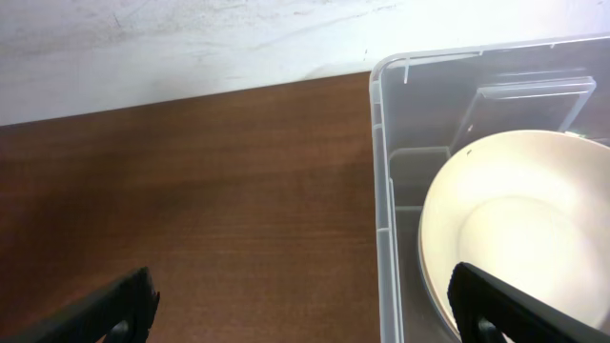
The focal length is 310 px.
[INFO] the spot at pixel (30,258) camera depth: 40.8 centimetres
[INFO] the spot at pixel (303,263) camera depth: 33.3 centimetres
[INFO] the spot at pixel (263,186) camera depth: 38.8 centimetres
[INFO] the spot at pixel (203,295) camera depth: 33.8 centimetres
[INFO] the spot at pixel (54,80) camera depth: 46.6 centimetres
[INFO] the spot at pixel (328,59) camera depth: 42.9 centimetres
